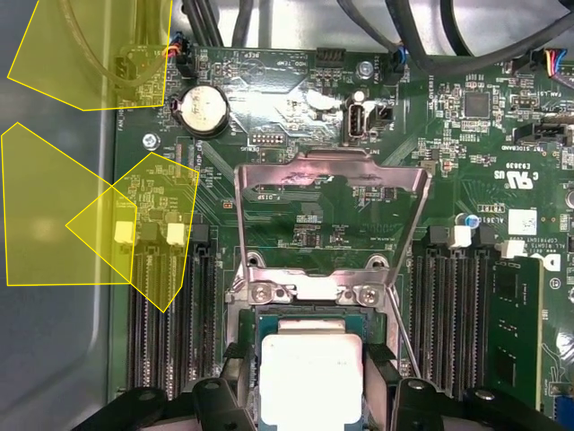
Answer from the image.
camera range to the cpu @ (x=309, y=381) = 5.6 in.
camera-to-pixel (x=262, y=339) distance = 5.9 in.
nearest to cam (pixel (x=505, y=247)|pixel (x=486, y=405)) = Pixel (x=486, y=405).
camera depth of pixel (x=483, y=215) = 6.4 in.
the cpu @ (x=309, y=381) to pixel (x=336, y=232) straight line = 2.5 in.
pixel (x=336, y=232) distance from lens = 6.3 in.
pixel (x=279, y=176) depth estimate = 6.3 in.
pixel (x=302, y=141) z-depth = 6.3 in.
